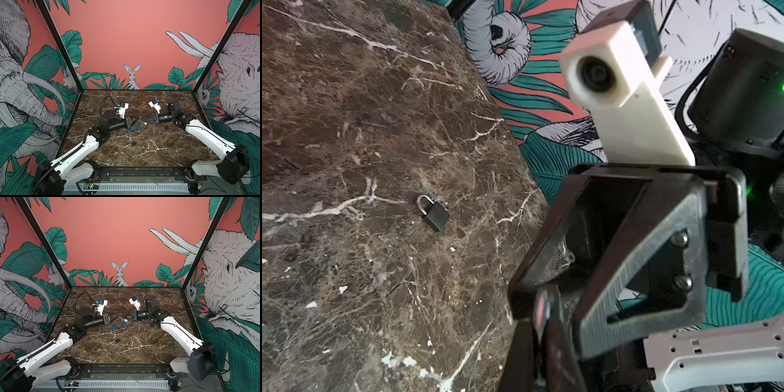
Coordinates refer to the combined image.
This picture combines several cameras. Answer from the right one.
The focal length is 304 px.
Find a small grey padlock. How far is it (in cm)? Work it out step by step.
Position in the image: (434, 213)
Edges: (423, 194), (444, 230)
Span in pixels = √((444 - 423)² + (230 - 194)²) = 42 px
True span ≈ 5.6 cm
Distance from the camera = focal length · true span / span in pixels = 304 · 5.6 / 42 = 40.5 cm
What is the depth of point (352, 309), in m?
0.300
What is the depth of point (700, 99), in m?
0.212
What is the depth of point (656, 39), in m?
0.149
